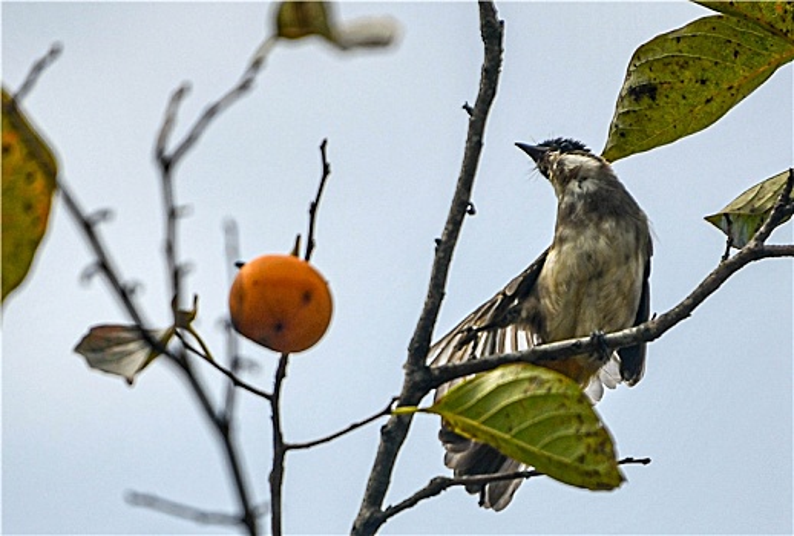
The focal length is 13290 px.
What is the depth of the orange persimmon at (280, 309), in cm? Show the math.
Endpoints: (228, 303), (333, 303)
Physical span ~ 5.0 cm
Span in pixels = 333 - 228 = 105 px
Depth = focal length * physical span / span in pixels = 13290 * 5.0 / 105 = 632.9 cm
